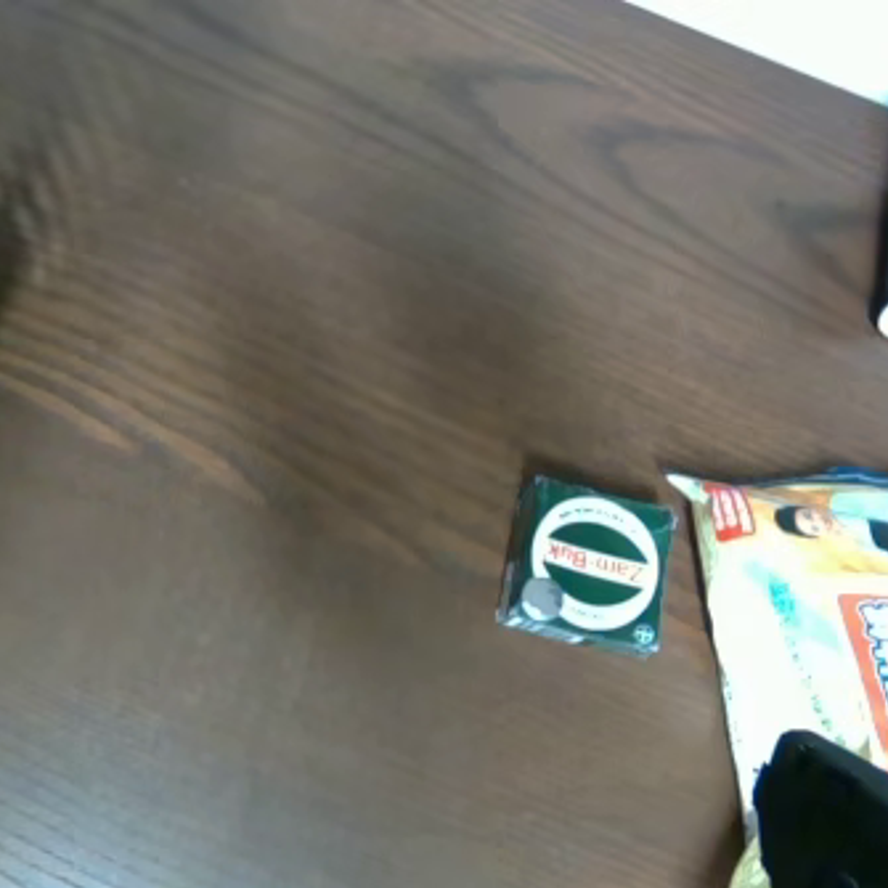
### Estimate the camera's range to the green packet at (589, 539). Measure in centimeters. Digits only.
35.8

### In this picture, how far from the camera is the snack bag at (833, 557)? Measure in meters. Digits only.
0.338

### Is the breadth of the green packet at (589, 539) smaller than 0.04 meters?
No.

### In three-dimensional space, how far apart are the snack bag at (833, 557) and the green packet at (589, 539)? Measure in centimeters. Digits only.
9.4

